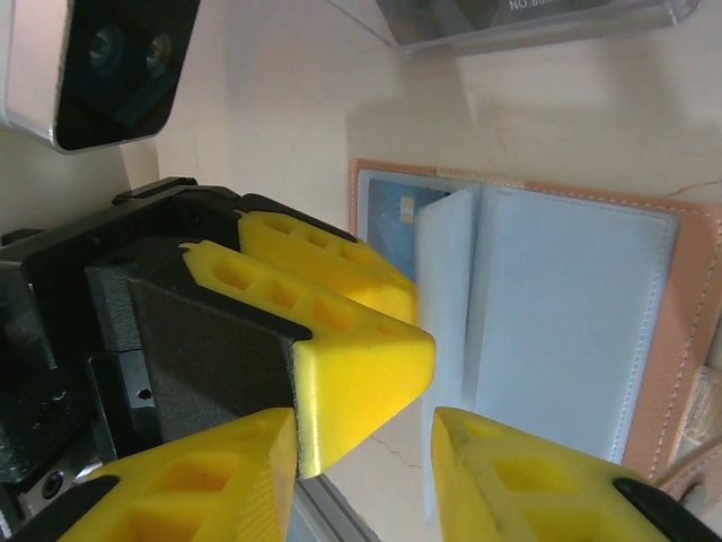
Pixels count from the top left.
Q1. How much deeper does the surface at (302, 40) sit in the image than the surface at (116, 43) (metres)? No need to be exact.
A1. 0.16 meters

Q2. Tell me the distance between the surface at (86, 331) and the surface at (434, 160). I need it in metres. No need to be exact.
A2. 0.14 meters

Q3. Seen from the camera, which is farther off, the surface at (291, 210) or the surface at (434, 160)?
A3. the surface at (434, 160)

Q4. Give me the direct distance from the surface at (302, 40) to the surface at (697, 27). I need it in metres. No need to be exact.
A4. 0.20 meters

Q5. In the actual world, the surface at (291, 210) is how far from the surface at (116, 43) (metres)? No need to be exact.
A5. 0.07 meters

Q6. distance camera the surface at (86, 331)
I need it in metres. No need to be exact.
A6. 0.10 meters

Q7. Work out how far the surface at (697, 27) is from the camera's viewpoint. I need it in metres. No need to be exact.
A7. 0.10 meters

